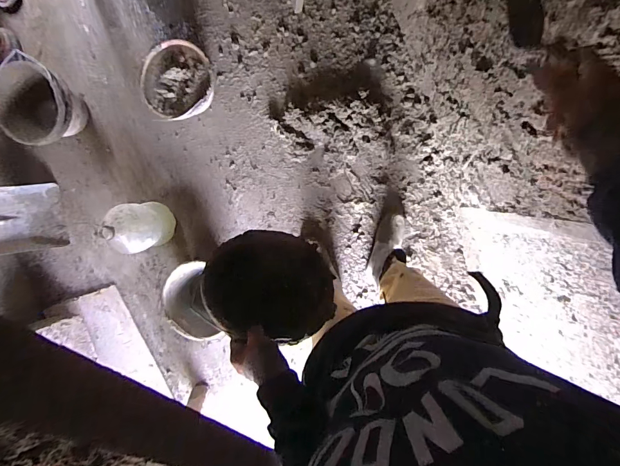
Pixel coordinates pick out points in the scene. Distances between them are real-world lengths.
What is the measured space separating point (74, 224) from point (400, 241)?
1222 mm

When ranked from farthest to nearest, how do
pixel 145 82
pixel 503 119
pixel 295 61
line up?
1. pixel 295 61
2. pixel 145 82
3. pixel 503 119

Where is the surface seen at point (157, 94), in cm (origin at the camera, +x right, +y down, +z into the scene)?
(-48.8, -44.0, 117.6)

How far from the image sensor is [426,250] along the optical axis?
1.374m

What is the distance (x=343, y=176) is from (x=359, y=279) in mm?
387

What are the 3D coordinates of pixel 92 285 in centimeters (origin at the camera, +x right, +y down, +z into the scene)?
(-82.2, 19.8, 139.0)

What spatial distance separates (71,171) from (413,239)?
4.169 feet

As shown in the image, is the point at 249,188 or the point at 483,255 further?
the point at 249,188

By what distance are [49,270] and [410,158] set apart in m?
1.410

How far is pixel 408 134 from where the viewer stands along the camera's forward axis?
4.320 ft

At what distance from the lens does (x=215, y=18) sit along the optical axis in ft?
4.222

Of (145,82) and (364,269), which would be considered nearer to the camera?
(145,82)

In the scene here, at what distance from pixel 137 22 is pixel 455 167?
1.206 meters

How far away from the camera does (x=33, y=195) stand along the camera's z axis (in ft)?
4.262

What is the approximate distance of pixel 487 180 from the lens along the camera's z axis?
3.289 feet

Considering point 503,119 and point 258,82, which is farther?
point 258,82

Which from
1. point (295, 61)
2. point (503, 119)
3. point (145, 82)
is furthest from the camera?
point (295, 61)

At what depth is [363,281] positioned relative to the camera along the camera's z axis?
4.518 ft

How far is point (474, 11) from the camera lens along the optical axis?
0.805 metres

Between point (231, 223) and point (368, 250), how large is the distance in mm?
523

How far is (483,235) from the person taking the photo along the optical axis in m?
1.165

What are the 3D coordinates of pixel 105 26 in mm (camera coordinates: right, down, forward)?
(-722, -731, 1302)

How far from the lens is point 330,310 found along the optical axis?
0.710 metres
